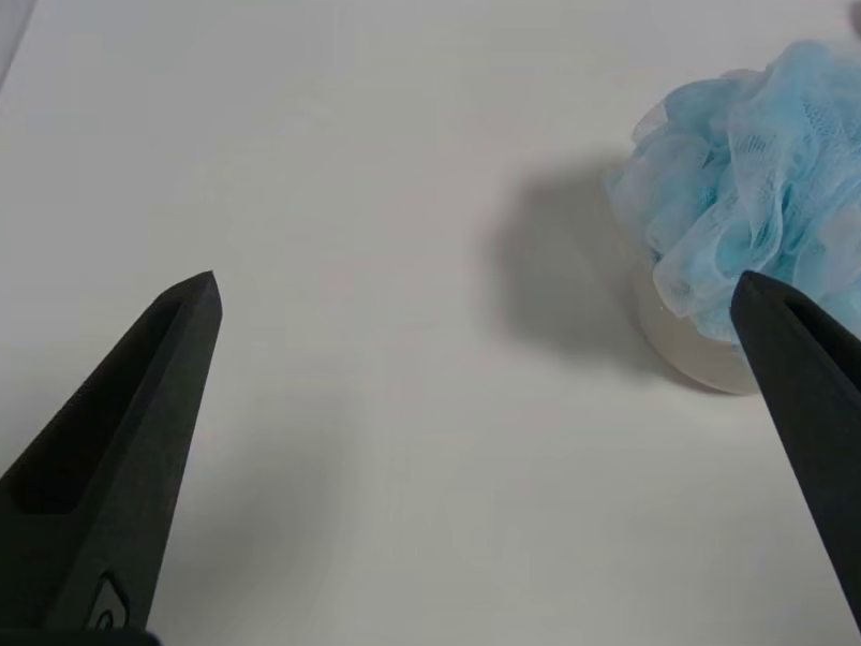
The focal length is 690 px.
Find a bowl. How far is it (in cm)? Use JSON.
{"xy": [684, 348], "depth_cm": 32.1}
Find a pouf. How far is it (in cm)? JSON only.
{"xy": [813, 188], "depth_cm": 23.6}
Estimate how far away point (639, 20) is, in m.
0.495
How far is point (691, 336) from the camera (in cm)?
31.0
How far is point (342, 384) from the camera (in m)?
0.350
